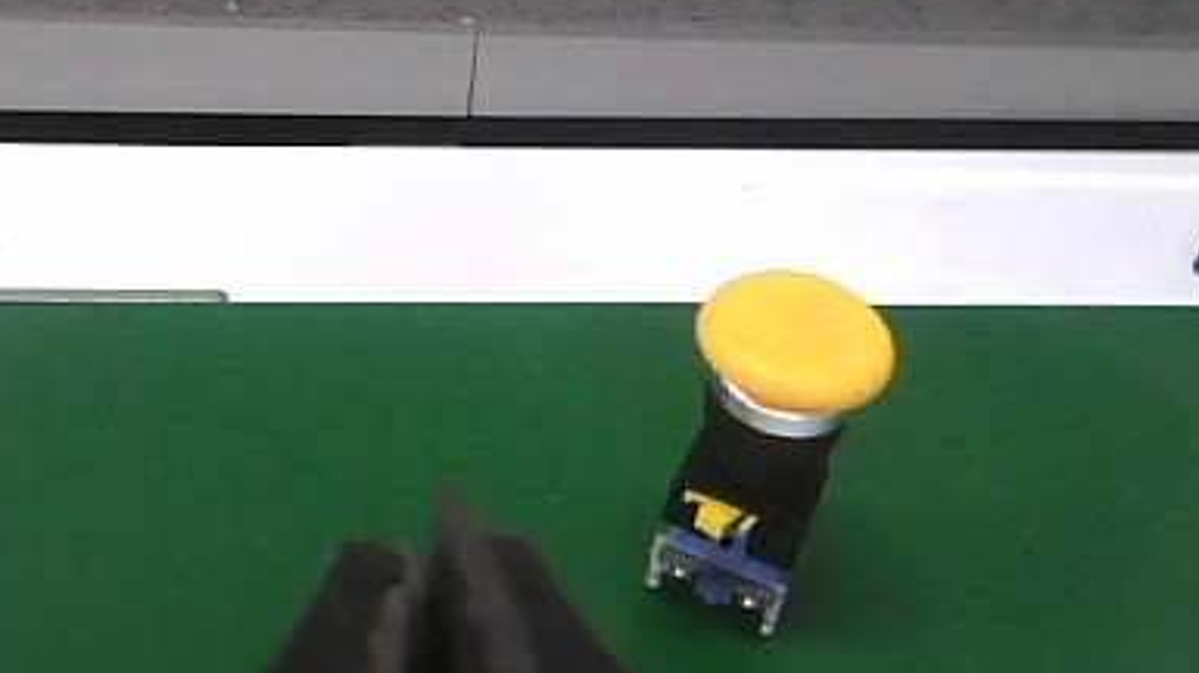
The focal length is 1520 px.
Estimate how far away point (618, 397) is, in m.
0.390
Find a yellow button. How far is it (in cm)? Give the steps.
Location: (786, 338)
Edges: (699, 341), (892, 341)
Size in pixels = 892 - 699 = 193 px
Real size ≈ 3.8 cm
Depth = focal length · real size / size in pixels = 1520 · 3.8 / 193 = 29.9 cm
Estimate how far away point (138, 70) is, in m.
0.564
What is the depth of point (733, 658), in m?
0.331
